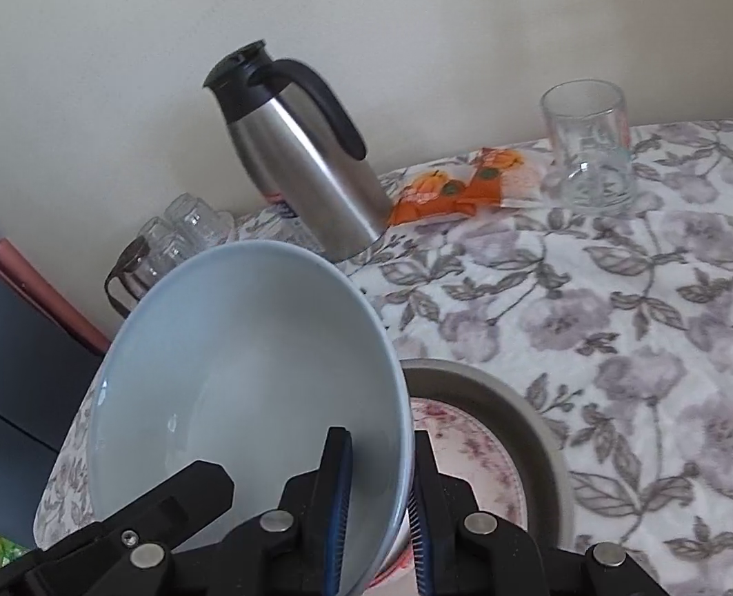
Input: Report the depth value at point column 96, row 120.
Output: 68.3cm
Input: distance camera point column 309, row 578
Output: 6.2cm
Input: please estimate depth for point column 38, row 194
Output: 92.4cm
